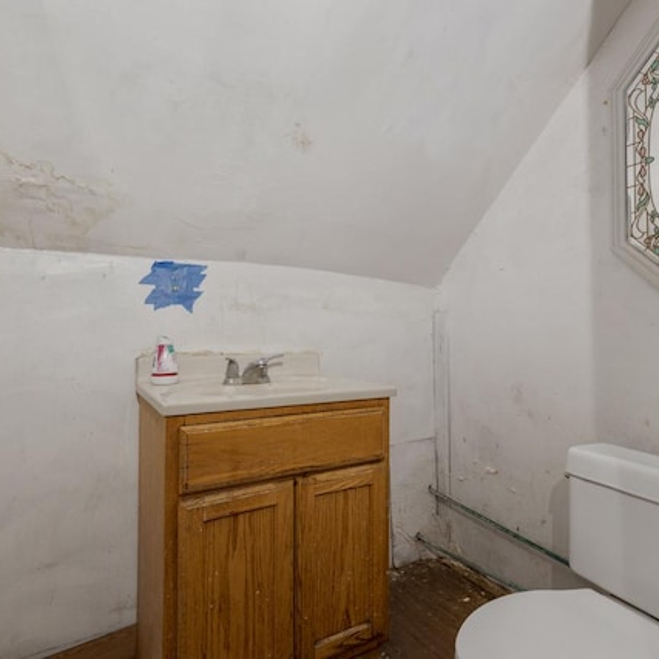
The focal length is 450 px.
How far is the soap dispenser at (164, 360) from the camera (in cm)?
137.1
